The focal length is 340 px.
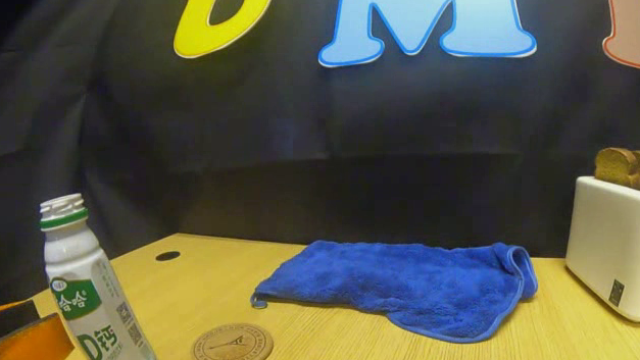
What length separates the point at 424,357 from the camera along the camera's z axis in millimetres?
238

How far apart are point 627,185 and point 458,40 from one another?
0.37 m

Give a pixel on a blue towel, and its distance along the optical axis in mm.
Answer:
(403, 286), 358 mm

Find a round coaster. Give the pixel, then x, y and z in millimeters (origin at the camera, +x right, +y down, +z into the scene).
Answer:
(232, 348), at (-101, 179, 281)

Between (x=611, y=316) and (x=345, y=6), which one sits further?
(x=345, y=6)

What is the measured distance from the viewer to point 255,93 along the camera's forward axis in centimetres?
64.6

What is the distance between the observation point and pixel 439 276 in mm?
370

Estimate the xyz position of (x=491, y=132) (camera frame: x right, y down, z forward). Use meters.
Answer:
(0.269, -0.098, 0.473)

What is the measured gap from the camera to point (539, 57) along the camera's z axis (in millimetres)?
422

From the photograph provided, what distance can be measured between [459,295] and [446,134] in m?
0.30

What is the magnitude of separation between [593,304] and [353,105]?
513mm

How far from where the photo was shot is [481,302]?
0.987 feet

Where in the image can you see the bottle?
(102, 316)

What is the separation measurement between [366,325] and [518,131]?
1.347 ft

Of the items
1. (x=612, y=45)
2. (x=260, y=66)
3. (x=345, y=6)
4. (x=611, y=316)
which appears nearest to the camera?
(x=611, y=316)

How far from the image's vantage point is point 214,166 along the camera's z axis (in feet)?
2.30

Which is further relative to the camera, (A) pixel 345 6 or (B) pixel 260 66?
(B) pixel 260 66

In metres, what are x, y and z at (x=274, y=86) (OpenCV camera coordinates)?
(-0.102, -0.211, 0.628)

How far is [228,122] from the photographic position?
68.1 centimetres

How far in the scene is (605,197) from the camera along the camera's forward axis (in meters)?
0.28
